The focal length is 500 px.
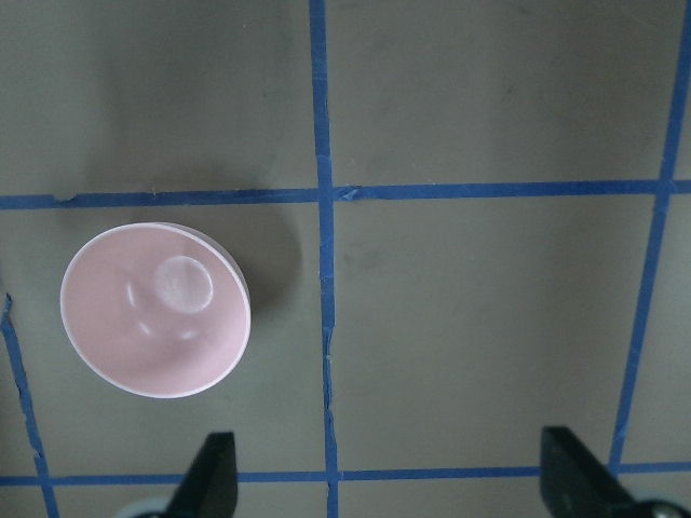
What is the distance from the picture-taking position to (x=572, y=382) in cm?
39.3

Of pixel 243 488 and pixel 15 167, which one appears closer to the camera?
pixel 15 167

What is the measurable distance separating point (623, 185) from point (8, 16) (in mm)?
418

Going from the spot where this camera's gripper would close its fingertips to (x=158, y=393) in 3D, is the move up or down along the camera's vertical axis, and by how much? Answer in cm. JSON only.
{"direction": "down", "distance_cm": 3.0}

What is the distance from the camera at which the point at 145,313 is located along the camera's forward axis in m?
0.372

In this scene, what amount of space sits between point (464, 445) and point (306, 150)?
0.877 ft

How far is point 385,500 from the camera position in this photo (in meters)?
0.427

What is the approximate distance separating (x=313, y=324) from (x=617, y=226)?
0.230 meters

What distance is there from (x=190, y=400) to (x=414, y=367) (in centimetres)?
17.9

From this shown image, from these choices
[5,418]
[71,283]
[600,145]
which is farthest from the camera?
[5,418]

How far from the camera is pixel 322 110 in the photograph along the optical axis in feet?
1.085

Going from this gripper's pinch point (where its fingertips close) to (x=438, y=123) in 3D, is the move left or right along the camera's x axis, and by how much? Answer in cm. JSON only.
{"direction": "right", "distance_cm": 4.9}

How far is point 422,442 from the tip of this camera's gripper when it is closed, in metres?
0.270

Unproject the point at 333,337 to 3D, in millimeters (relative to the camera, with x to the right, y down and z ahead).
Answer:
(-11, 58, 381)

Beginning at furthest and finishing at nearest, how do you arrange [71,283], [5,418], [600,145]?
[5,418]
[600,145]
[71,283]

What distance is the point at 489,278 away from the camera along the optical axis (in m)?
0.366

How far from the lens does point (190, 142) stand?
0.337 m

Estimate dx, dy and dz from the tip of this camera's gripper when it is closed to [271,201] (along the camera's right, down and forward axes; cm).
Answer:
(-6.5, -9.9, 18.9)

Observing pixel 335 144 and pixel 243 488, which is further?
pixel 243 488

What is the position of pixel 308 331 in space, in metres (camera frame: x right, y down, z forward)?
(-0.029, 0.054, 0.380)

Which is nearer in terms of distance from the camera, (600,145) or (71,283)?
(71,283)

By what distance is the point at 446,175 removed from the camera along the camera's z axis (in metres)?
0.344

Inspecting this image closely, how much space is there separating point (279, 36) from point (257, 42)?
14 millimetres

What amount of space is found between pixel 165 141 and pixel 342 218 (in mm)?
130

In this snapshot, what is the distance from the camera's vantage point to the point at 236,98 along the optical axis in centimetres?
32.9

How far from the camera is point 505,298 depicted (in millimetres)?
371

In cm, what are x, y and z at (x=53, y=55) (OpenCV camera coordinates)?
(-18.8, -13.2, 32.0)
